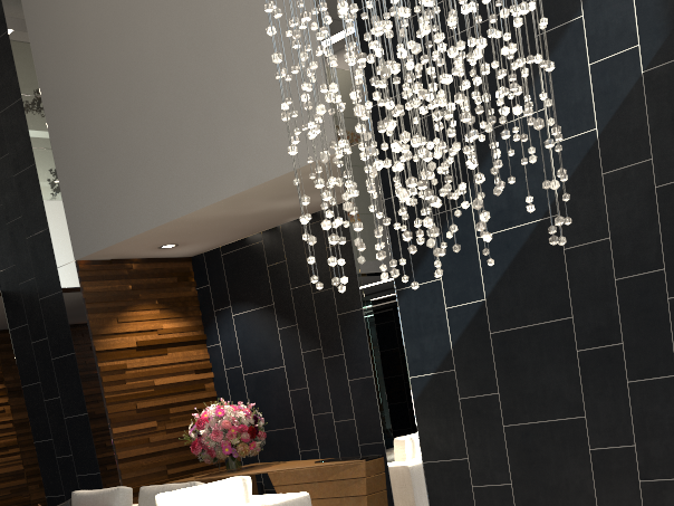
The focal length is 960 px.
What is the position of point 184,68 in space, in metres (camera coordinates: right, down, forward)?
(-1.11, -1.27, 7.68)

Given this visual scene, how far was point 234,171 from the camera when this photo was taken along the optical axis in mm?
7357

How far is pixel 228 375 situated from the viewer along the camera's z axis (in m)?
9.44

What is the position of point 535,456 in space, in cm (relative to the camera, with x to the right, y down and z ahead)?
(118, 117, 565)

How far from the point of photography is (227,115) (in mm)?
7394

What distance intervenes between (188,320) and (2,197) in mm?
2032

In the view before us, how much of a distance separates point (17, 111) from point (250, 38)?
3061 mm

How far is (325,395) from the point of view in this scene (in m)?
8.57

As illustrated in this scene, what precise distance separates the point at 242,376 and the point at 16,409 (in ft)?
7.89

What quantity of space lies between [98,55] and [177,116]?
108 cm

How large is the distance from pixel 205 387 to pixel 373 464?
272cm

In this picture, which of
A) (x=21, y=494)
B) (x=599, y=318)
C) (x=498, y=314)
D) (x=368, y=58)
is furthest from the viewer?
(x=21, y=494)

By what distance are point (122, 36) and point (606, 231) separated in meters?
4.41

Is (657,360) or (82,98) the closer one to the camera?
(657,360)

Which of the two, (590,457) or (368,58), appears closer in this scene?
(368,58)

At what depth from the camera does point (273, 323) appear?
29.5ft

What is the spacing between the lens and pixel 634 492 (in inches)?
206

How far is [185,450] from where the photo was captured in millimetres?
9142

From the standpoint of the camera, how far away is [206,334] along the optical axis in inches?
379

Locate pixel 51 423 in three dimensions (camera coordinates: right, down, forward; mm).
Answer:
(-2767, 1597, 9253)

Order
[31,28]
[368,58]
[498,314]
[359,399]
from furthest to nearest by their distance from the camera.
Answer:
1. [31,28]
2. [359,399]
3. [498,314]
4. [368,58]

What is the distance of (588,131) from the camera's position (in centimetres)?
549

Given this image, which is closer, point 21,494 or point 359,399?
point 359,399
